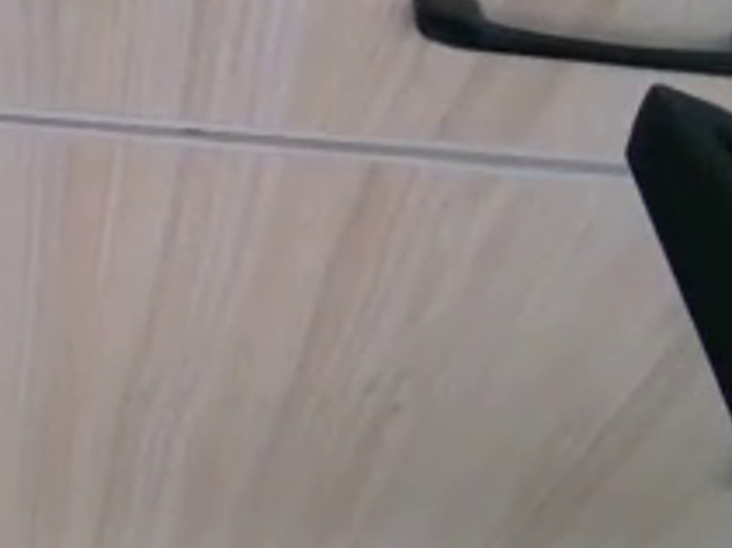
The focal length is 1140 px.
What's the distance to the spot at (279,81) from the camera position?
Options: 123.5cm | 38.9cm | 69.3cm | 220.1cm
38.9cm
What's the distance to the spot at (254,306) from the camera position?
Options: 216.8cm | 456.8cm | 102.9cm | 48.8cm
48.8cm
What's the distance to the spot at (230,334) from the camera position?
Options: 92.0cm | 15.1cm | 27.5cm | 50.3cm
50.3cm
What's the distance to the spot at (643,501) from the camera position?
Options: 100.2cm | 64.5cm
64.5cm
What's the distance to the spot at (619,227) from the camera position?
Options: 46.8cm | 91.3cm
46.8cm
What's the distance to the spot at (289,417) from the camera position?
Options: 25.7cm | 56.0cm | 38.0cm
56.0cm
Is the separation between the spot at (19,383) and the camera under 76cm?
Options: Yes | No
Yes
